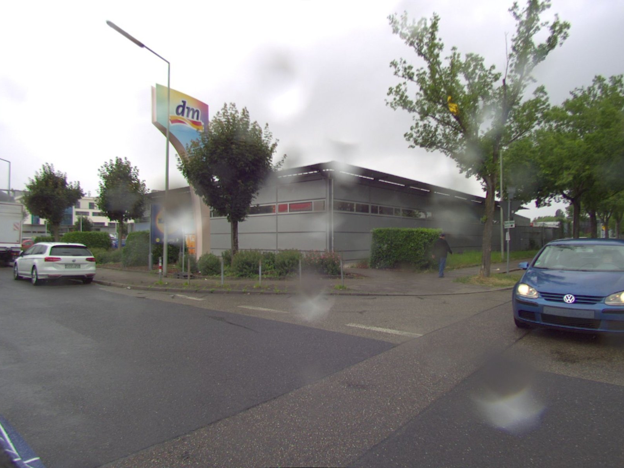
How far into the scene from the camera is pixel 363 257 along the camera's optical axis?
65.1 feet

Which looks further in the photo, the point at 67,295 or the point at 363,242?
the point at 363,242

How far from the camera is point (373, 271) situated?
51.1 ft

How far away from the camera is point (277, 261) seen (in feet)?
52.7

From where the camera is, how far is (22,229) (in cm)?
2235

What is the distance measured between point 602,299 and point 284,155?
13.5 metres

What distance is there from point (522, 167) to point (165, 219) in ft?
71.4

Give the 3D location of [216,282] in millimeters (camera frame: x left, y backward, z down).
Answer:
(2955, -12035, 1450)

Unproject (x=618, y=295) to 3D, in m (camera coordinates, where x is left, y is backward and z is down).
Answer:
(-4.17, -5.35, 0.81)

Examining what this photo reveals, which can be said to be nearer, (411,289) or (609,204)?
(411,289)

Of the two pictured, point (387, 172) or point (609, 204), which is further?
point (609, 204)

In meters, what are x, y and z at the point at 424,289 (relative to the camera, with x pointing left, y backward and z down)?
(-3.35, -11.63, 1.59)

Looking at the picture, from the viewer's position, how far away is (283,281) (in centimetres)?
1292

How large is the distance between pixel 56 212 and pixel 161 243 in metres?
18.8

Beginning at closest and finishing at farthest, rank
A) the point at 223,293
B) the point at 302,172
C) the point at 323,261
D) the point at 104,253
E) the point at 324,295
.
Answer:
the point at 324,295
the point at 223,293
the point at 323,261
the point at 302,172
the point at 104,253

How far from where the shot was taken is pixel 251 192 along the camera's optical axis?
52.5ft

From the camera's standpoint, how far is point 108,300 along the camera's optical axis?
9570 millimetres

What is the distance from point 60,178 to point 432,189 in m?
29.8

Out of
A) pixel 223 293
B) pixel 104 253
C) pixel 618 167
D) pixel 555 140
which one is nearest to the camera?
pixel 223 293

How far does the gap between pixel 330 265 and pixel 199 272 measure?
5.43m

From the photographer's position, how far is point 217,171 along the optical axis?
15.3 meters

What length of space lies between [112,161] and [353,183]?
15.0m

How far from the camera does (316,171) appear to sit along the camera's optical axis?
797 inches
